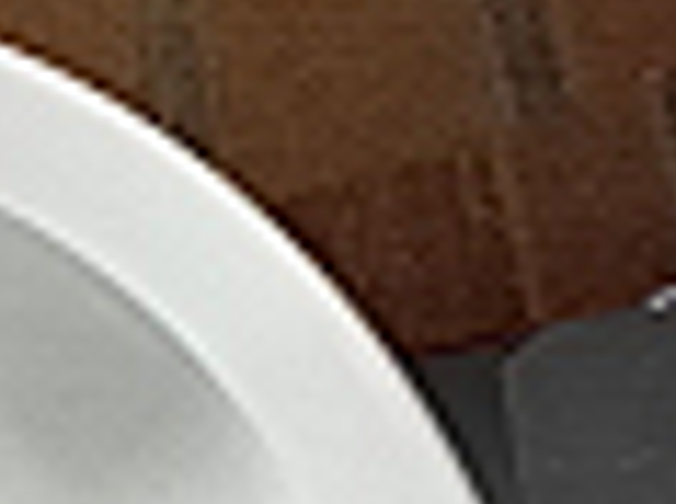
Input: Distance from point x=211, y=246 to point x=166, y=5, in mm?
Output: Looks like 890 millimetres.
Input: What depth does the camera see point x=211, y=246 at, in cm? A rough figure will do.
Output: Approximately 16 centimetres.
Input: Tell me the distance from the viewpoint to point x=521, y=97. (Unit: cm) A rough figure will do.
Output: That's 82 centimetres.
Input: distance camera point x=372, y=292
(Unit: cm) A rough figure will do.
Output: 85 centimetres or so.
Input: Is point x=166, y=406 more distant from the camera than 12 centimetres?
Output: yes
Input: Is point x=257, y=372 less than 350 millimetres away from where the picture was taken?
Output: yes
